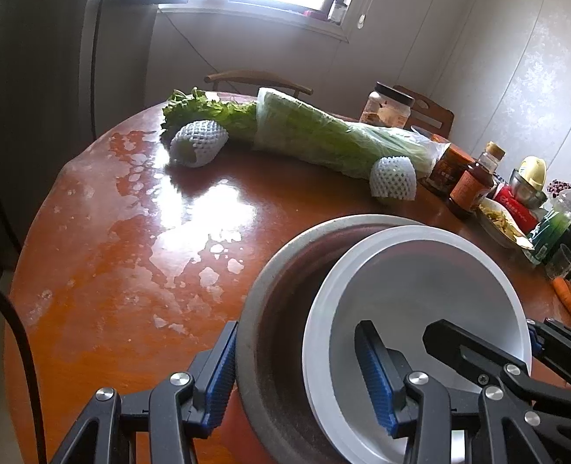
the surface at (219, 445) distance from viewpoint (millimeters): 107
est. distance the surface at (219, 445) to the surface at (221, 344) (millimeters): 72
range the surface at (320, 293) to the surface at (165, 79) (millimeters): 1315
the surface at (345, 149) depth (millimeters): 334
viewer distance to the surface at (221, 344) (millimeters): 95
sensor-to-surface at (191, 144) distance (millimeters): 266
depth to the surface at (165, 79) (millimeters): 1010
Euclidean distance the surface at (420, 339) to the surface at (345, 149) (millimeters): 270
